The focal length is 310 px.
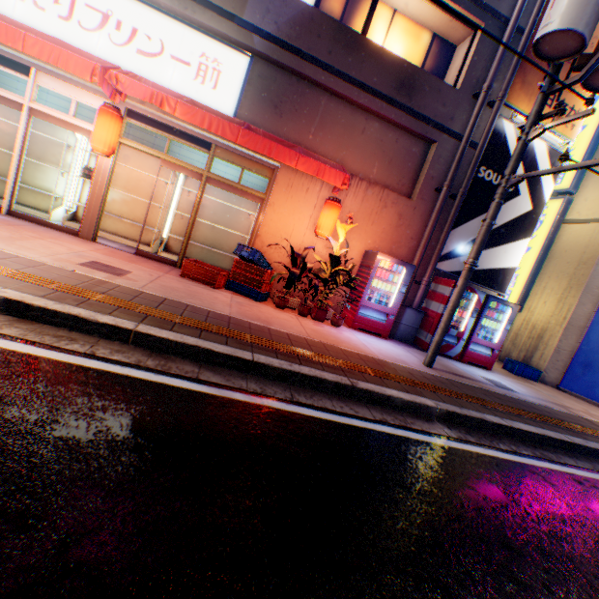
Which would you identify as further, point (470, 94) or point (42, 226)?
point (470, 94)

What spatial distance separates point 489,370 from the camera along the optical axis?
928cm

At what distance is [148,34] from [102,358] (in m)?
7.56

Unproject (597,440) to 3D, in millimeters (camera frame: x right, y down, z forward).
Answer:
(5546, 2612, 5748)

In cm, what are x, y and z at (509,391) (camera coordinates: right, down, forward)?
(494, 217, 726)

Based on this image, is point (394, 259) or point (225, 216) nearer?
point (394, 259)

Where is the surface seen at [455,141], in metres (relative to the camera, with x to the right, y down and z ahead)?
(4.23, -4.28, 8.33)

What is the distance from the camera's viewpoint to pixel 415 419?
4.22m

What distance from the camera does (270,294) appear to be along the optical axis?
26.9ft

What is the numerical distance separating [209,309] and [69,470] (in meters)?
3.51

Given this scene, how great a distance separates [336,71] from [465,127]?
377cm

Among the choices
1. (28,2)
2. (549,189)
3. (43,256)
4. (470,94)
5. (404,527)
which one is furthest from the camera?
(549,189)

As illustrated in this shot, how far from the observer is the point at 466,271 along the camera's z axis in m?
6.46

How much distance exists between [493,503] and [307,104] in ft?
27.9

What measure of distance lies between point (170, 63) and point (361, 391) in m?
8.08

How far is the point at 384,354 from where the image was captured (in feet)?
21.4

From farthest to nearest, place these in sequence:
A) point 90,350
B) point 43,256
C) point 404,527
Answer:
point 43,256 → point 90,350 → point 404,527

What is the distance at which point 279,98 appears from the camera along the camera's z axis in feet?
24.9

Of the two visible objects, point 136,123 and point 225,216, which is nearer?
point 136,123

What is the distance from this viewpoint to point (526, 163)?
8.65 meters

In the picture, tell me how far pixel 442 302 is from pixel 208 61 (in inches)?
326

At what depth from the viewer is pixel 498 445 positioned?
4.35 m

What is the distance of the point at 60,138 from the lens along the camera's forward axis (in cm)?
824
